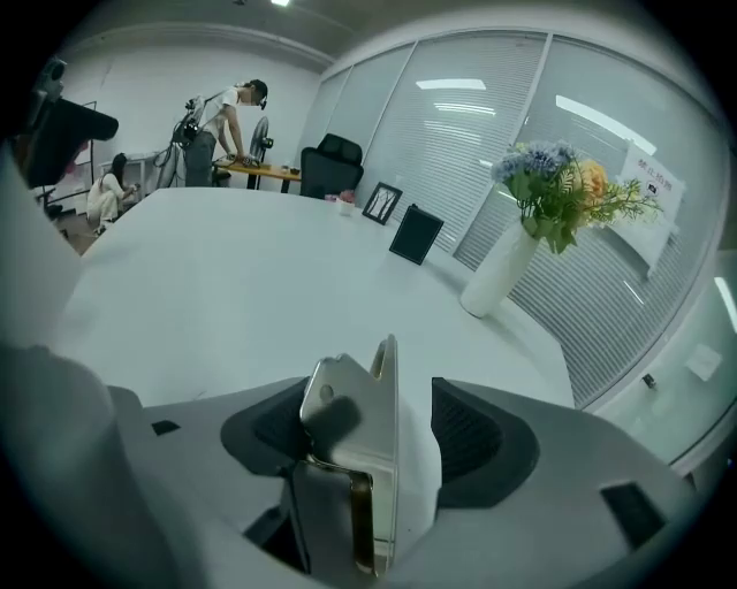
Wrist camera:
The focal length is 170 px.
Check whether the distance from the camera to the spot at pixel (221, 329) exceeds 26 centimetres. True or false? false
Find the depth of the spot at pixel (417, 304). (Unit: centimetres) around 25.3 centimetres
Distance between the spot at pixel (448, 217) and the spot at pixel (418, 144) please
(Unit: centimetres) around 56.9 centimetres
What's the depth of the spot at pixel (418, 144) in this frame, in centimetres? around 90.1 centimetres
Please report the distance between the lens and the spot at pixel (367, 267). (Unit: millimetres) around 291 millimetres
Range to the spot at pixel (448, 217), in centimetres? around 85.8 centimetres
